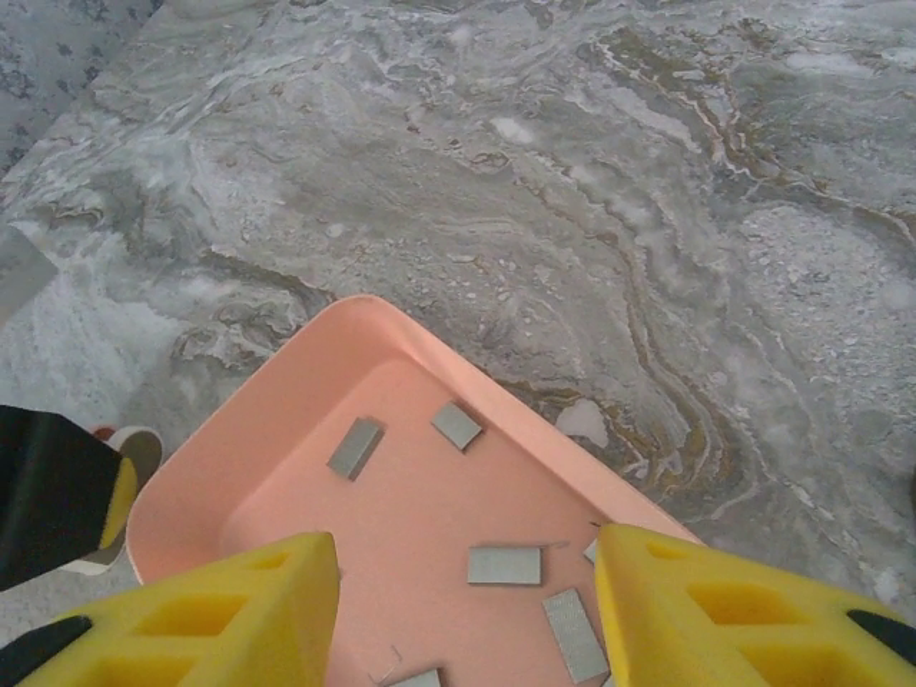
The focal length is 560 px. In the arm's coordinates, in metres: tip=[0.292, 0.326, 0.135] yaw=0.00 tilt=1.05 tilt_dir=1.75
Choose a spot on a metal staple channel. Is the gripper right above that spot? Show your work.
Metal staple channel: at (564, 608)
Where the gripper would land: (568, 628)
Error right in the image ≈ -0.001 m
Error up in the image ≈ 0.006 m
Image right, in the arm's axes = (cos(yaw), sin(yaw)) = (cos(0.00), sin(0.00)) = (1.000, 0.000)
Image up, in the arm's axes = (-sin(yaw), cos(yaw)) = (0.000, 1.000)
Move = error right * image right + error up * image up = -0.001 * (1.000, 0.000) + 0.006 * (0.000, 1.000) = (-0.001, 0.006) m
Goal = tip + move = (0.292, 0.326) + (-0.001, 0.006) = (0.291, 0.332) m
Distance to move = sqrt((-0.001)^2 + 0.006^2) = 0.006 m
Lined up (within 0.02 m)? 0.006 < 0.02, so yes
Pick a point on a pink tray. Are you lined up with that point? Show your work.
Pink tray: at (249, 483)
Where the gripper would land: (568, 628)
Error right in the image ≈ -0.129 m
Error up in the image ≈ 0.063 m
Image right, in the arm's axes = (cos(yaw), sin(yaw)) = (cos(0.00), sin(0.00)) = (1.000, 0.000)
Image up, in the arm's axes = (-sin(yaw), cos(yaw)) = (0.000, 1.000)
Move = error right * image right + error up * image up = -0.129 * (1.000, 0.000) + 0.063 * (0.000, 1.000) = (-0.129, 0.063) m
Goal = tip + move = (0.292, 0.326) + (-0.129, 0.063) = (0.163, 0.389) m
Distance to move = sqrt((-0.129)^2 + 0.063^2) = 0.144 m
Lined up (within 0.02 m)? 0.144 >= 0.02, so no
